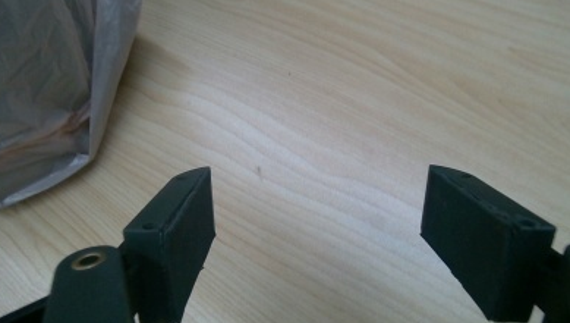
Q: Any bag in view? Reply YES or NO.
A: YES
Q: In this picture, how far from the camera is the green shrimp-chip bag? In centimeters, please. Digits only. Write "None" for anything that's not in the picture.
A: None
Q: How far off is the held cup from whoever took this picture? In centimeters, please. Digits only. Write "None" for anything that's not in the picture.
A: None
